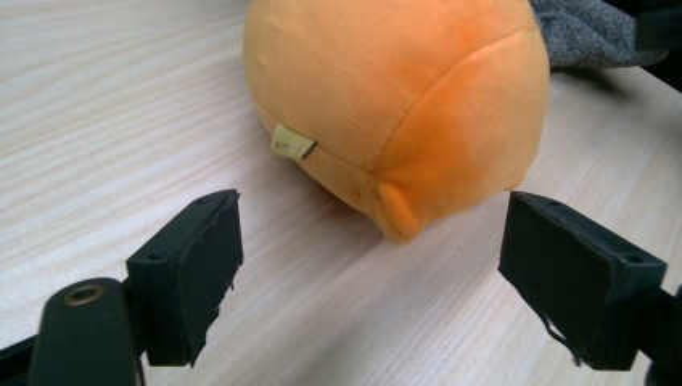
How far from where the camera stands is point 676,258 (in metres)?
0.211

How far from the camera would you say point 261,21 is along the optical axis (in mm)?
125

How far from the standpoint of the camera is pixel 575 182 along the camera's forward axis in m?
0.229

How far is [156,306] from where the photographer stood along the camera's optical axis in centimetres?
6.5

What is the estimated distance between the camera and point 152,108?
0.593ft

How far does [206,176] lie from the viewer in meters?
0.167

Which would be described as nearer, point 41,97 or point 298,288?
point 298,288

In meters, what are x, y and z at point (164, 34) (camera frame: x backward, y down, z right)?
(-0.214, -0.098, -0.109)

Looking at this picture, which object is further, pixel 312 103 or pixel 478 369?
pixel 478 369

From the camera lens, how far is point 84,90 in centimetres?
17.7

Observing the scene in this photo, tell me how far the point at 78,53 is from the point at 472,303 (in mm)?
243

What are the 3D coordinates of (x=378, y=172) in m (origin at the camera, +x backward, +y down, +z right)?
(-0.116, -0.007, 0.013)

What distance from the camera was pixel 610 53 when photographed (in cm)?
27.9

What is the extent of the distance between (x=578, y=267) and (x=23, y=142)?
0.210m

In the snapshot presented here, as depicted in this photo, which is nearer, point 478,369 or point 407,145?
point 407,145

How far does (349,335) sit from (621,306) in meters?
0.099

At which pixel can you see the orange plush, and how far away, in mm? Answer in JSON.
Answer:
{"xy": [394, 105], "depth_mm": 108}

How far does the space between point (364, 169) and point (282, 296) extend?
0.065 meters
